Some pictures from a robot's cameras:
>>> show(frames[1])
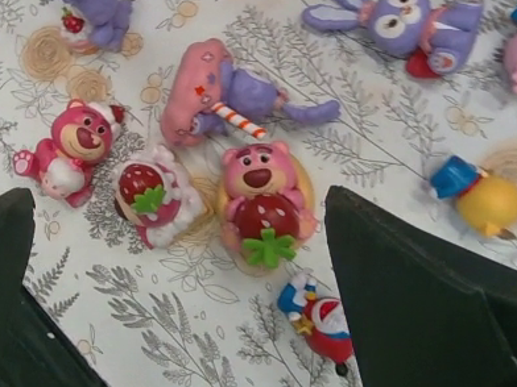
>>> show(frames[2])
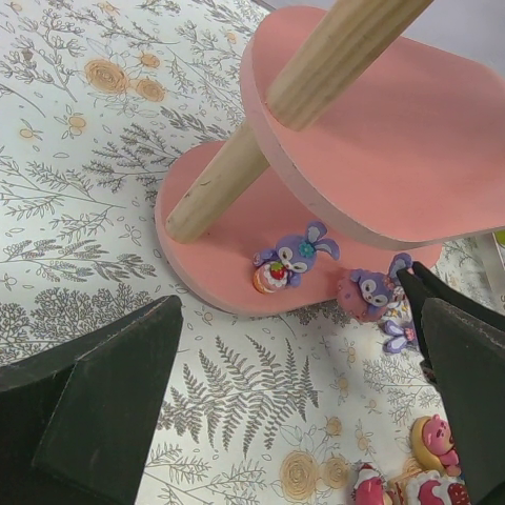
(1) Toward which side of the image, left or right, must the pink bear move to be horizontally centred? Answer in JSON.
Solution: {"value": "left"}
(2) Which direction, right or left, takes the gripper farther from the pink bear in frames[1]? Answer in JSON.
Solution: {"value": "right"}
